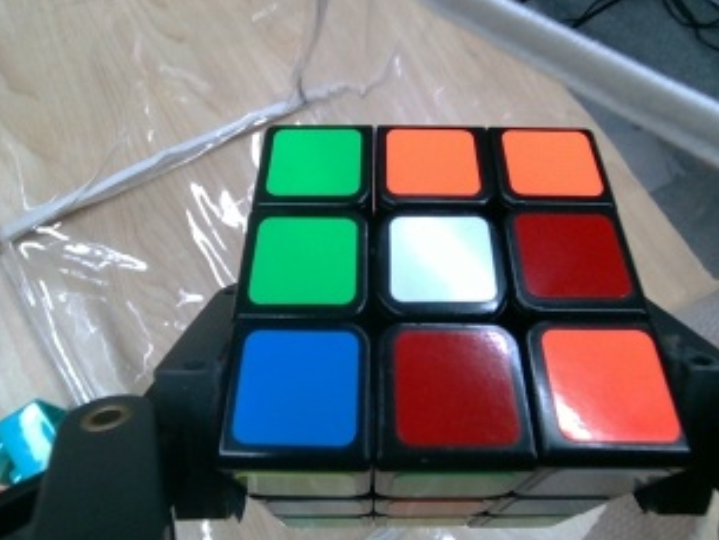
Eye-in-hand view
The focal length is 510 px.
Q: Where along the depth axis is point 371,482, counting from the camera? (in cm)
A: From the viewpoint of this photo, point 371,482 is 6.6 centimeters away.
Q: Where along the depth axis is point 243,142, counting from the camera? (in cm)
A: From the viewpoint of this photo, point 243,142 is 32.0 centimeters away.
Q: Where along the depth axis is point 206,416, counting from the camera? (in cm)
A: From the viewpoint of this photo, point 206,416 is 7.1 centimeters away.
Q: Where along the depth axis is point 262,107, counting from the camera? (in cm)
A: From the viewpoint of this photo, point 262,107 is 33.1 centimeters away.
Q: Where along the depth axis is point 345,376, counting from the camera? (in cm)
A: From the viewpoint of this photo, point 345,376 is 6.6 centimeters away.
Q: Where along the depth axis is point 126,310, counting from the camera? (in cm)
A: From the viewpoint of this photo, point 126,310 is 27.2 centimeters away.
